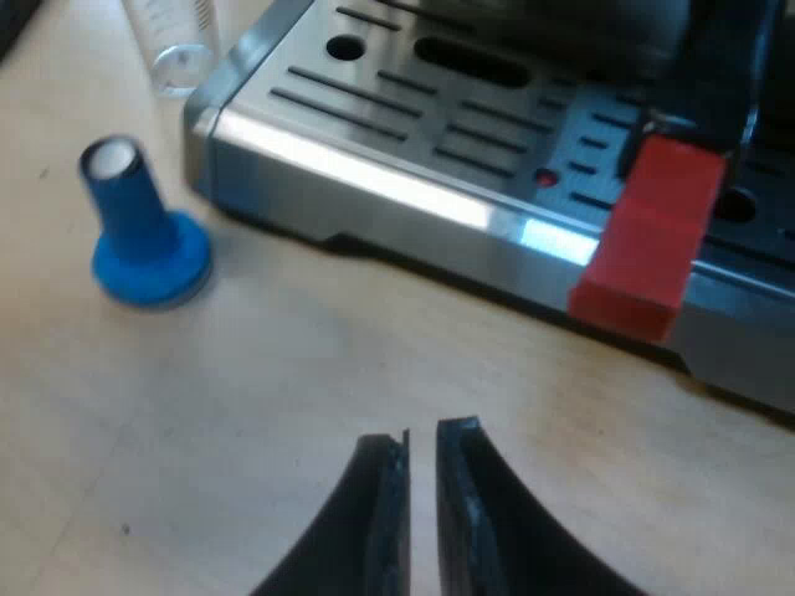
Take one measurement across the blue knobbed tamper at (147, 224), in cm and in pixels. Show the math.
Physical span ≈ 7.2 cm
Edges: (137, 142), (157, 304)
Apparent span = √((157 - 137)² + (304 - 142)²) = 163 px
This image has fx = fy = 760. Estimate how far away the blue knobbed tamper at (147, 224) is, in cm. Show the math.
Depth = focal length × physical span / apparent span = 760 × 7.2 / 163 = 33.6 cm
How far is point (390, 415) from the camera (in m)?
0.316
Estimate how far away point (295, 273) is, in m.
0.354
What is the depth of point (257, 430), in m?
0.311
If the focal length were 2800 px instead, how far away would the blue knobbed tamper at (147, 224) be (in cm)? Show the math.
Depth = focal length × physical span / apparent span = 2800 × 7.2 / 163 = 123.7 cm
